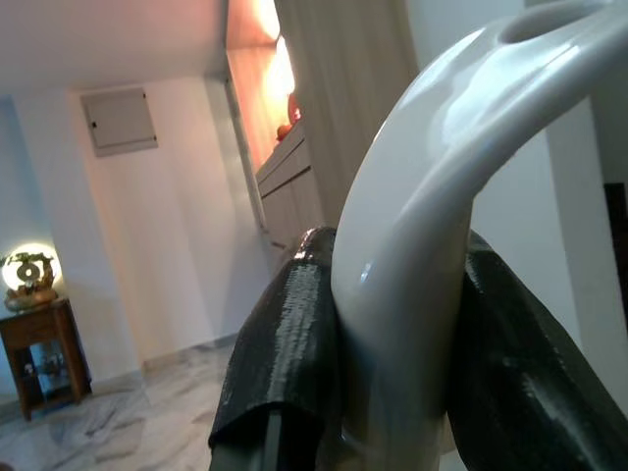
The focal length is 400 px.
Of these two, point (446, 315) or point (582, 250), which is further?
point (582, 250)

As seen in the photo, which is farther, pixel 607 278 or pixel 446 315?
pixel 607 278

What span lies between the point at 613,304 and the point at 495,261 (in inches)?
45.51

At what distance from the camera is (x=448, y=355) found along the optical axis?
0.212 ft

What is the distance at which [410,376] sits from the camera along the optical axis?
6.3cm

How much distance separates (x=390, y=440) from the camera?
69mm

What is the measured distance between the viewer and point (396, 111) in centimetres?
6.8

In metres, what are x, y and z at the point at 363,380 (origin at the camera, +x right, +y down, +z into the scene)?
(0.008, 0.024, 0.064)

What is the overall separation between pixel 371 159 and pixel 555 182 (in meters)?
1.03

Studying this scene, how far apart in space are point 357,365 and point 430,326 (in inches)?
0.52

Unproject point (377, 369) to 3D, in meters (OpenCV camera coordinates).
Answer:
(0.010, 0.022, 0.063)

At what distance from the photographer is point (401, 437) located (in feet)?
0.23

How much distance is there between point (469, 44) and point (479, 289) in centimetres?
4.3

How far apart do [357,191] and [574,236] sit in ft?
3.45

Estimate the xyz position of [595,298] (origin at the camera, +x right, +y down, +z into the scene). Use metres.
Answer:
(0.679, 0.168, 0.954)

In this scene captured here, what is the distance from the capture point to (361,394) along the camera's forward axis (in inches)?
2.58

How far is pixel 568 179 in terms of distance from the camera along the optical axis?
2.980 feet

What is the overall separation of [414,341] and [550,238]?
42.14 inches

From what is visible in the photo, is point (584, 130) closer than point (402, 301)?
No

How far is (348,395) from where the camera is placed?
0.219 ft

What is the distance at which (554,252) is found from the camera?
0.97 metres
